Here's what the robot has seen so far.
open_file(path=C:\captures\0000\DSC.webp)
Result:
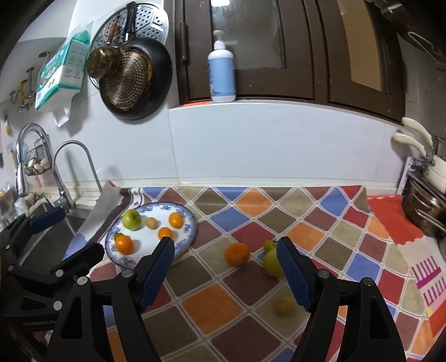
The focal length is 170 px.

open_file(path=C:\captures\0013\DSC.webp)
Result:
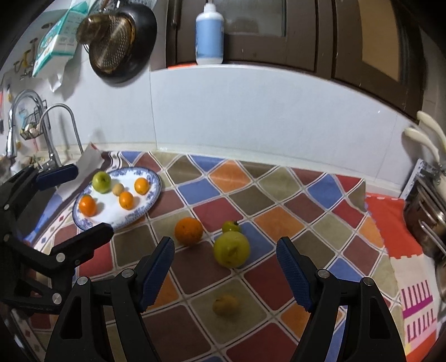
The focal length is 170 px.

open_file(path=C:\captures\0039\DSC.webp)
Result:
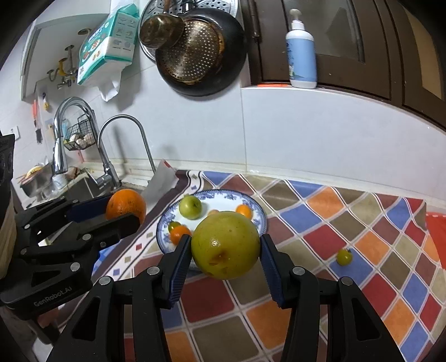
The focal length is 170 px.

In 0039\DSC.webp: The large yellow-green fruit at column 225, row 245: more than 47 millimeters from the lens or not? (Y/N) Y
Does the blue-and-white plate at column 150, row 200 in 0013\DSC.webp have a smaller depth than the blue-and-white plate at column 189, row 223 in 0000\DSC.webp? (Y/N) Y
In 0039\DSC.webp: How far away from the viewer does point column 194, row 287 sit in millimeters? Approx. 229 millimeters
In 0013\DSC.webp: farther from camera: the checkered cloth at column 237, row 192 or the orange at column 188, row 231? The checkered cloth
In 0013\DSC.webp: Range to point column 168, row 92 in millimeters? Approx. 319 millimeters
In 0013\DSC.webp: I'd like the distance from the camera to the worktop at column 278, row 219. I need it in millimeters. Approx. 288 millimeters
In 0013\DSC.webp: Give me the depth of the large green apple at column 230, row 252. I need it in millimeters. Approx. 192 millimeters
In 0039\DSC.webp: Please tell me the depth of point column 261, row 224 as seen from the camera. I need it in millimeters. Approx. 312 millimeters
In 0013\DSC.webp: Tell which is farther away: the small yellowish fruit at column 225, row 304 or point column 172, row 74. Point column 172, row 74
